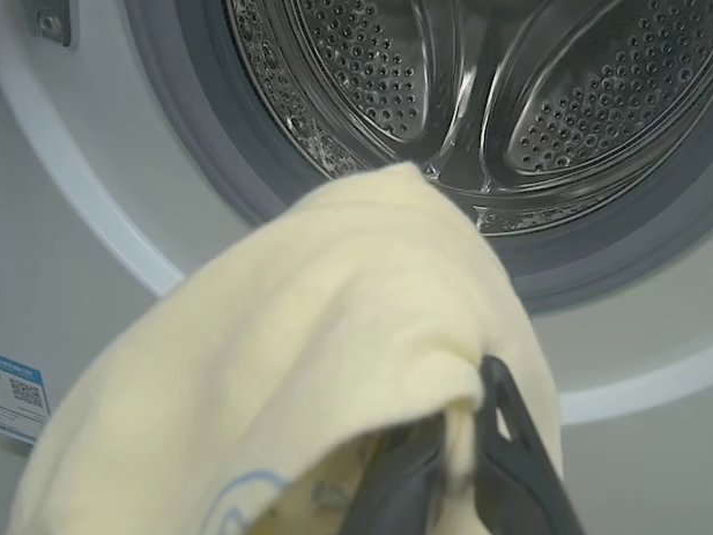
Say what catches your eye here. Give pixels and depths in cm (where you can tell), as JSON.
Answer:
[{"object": "blue label", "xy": [6, 387], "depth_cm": 47.7}, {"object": "yellow garment", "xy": [274, 351]}]

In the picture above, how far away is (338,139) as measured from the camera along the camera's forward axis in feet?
1.311

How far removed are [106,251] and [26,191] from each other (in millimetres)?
52

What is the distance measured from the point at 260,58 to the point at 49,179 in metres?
0.138

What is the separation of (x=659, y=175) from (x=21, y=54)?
1.124ft

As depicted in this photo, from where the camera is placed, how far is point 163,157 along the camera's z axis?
0.343 metres

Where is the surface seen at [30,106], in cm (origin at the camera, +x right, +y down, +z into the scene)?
(-17.0, -8.5, 33.2)

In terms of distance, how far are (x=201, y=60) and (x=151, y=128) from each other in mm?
47

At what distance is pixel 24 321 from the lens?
0.422m

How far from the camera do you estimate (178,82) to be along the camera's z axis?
316 millimetres

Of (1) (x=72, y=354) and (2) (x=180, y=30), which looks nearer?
(2) (x=180, y=30)

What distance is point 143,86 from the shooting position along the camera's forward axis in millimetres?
322

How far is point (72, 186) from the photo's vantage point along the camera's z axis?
1.142ft

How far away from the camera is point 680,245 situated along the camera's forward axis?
0.277m

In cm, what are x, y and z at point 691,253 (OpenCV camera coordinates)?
(18.0, -0.8, 28.0)

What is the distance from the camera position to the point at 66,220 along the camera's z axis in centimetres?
35.8

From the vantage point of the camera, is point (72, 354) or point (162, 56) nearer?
point (162, 56)
